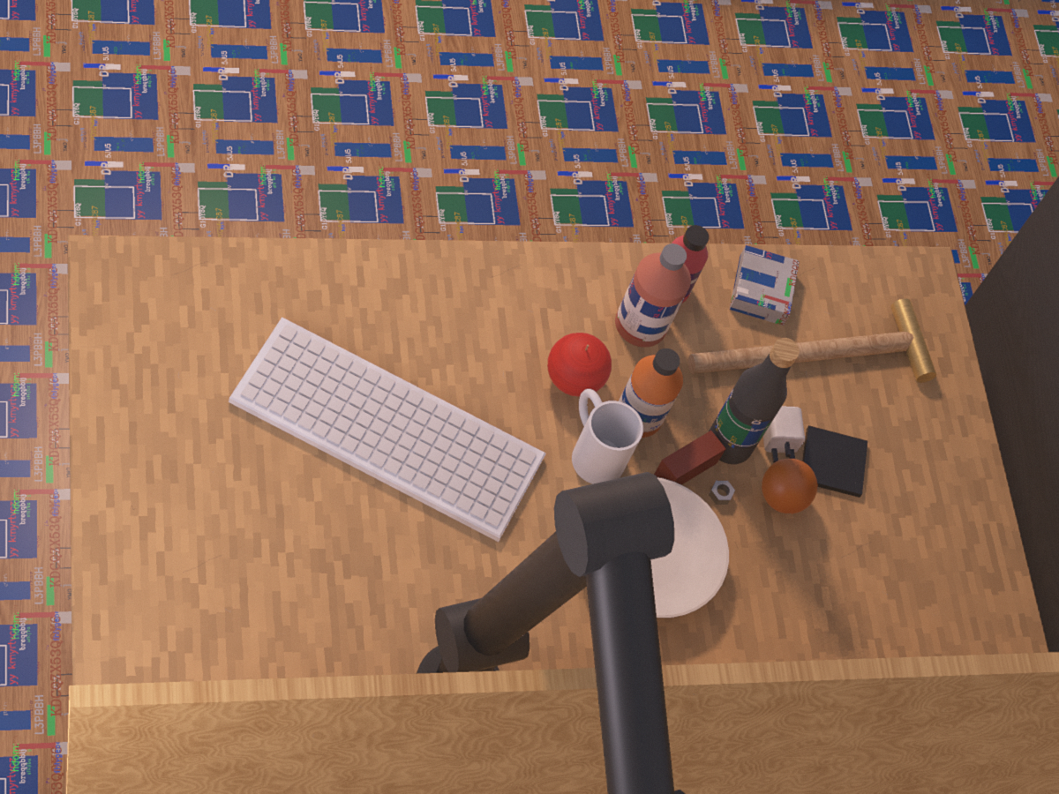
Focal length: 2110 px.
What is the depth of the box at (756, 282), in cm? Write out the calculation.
Real size ≈ 7.5 cm
Endpoints: (736, 277), (792, 293)
Size in pixels = sqrt((792 - 736)^2 + (293 - 277)^2) = 58 px
Depth = focal length * real size / size in pixels = 2110 * 7.5 / 58 = 272.8 cm
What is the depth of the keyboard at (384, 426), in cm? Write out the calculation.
Real size ≈ 35.6 cm
Endpoints: (255, 359), (521, 497)
Size in pixels = sqrt((521 - 255)^2 + (497 - 359)^2) = 300 px
Depth = focal length * real size / size in pixels = 2110 * 35.6 / 300 = 250.4 cm
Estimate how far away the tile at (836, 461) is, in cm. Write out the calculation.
Real size ≈ 7.9 cm
Endpoints: (803, 453), (864, 469)
Size in pixels = sqrt((864 - 803)^2 + (469 - 453)^2) = 63 px
Depth = focal length * real size / size in pixels = 2110 * 7.9 / 63 = 264.6 cm
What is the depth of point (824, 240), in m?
3.604
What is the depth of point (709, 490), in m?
2.560
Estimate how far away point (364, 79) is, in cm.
357.4
